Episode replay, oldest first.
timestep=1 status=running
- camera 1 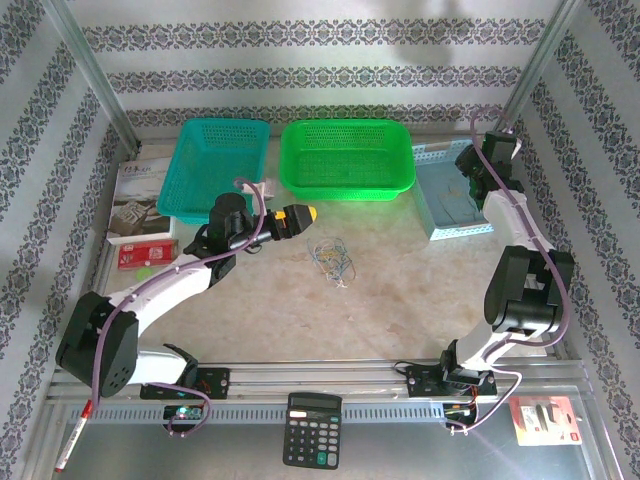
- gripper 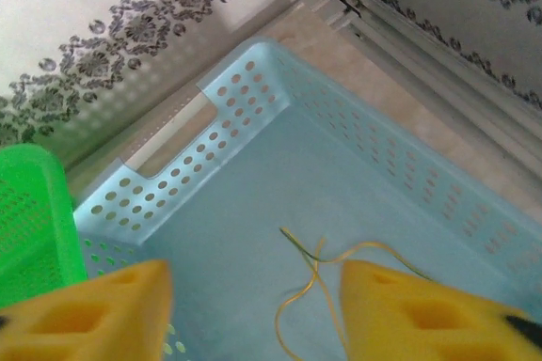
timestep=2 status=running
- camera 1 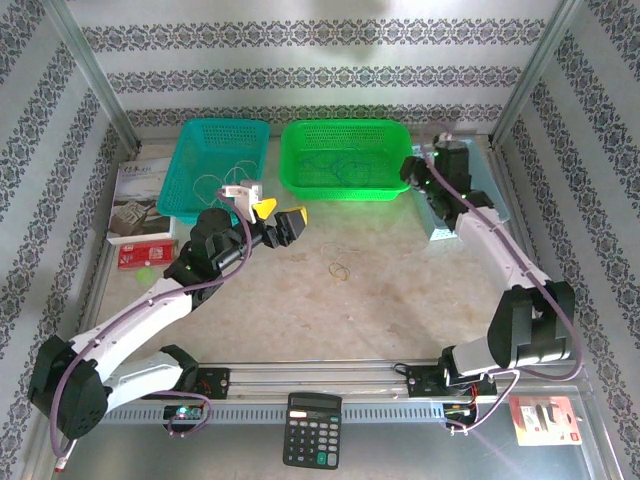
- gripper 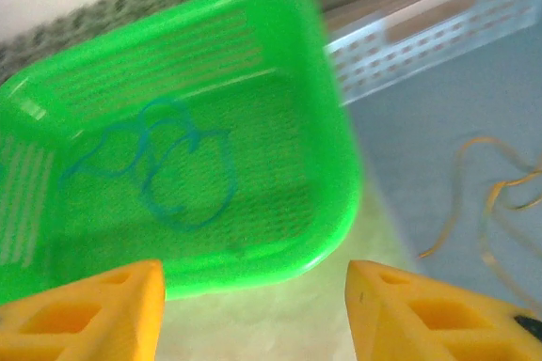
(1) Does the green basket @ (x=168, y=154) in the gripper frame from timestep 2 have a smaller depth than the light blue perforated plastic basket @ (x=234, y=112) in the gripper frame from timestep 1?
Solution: No.
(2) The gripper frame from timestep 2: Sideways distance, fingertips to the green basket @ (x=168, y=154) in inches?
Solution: left by 3.6
